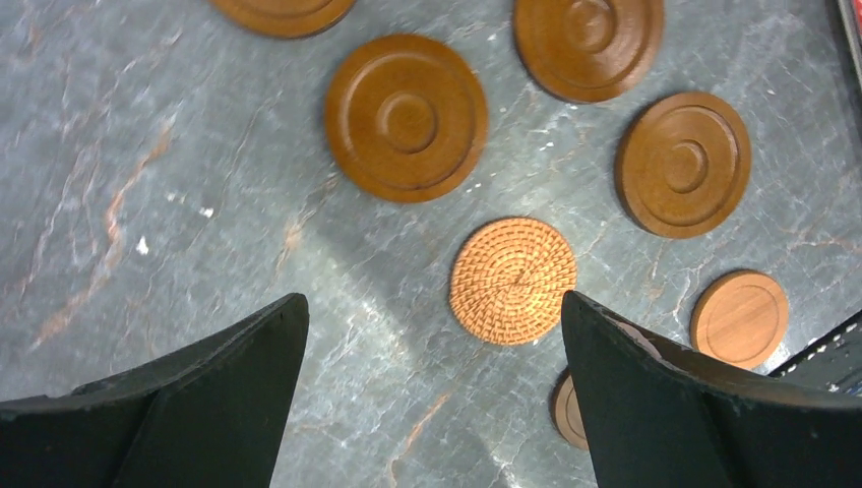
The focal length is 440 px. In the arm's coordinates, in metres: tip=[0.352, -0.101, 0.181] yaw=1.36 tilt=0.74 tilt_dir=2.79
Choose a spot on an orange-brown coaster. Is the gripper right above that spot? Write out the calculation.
Orange-brown coaster: at (405, 97)
Going straight down, the gripper lands at: (404, 236)
Offset right in the picture ≈ 0.002 m
Offset up in the picture ≈ 0.096 m
Picture right, in the arm's axes = (cos(yaw), sin(yaw)) = (cos(1.36), sin(1.36)) = (0.209, 0.978)
Picture up, in the arm's axes = (-sin(yaw), cos(yaw)) = (-0.978, 0.209)
Move = offset right * picture right + offset up * picture up = 0.002 * (0.209, 0.978) + 0.096 * (-0.978, 0.209) = (-0.093, 0.022) m
Goal = tip + move = (0.352, -0.101) + (-0.093, 0.022) = (0.259, -0.079) m
Distance to move = sqrt((-0.093)^2 + 0.022^2) = 0.096 m
Lined up (within 0.02 m)? 0.096 >= 0.02, so no
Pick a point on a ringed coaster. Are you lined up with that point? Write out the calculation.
Ringed coaster: at (270, 24)
Going straight down, the gripper lands at: (404, 236)
Offset right in the picture ≈ -0.080 m
Offset up in the picture ≈ 0.136 m
Picture right, in the arm's axes = (cos(yaw), sin(yaw)) = (cos(1.36), sin(1.36)) = (0.209, 0.978)
Picture up, in the arm's axes = (-sin(yaw), cos(yaw)) = (-0.978, 0.209)
Move = offset right * picture right + offset up * picture up = -0.080 * (0.209, 0.978) + 0.136 * (-0.978, 0.209) = (-0.150, -0.050) m
Goal = tip + move = (0.352, -0.101) + (-0.150, -0.050) = (0.202, -0.151) m
Distance to move = sqrt((-0.150)^2 + (-0.050)^2) = 0.158 m
Lined up (within 0.02 m)? 0.158 >= 0.02, so no
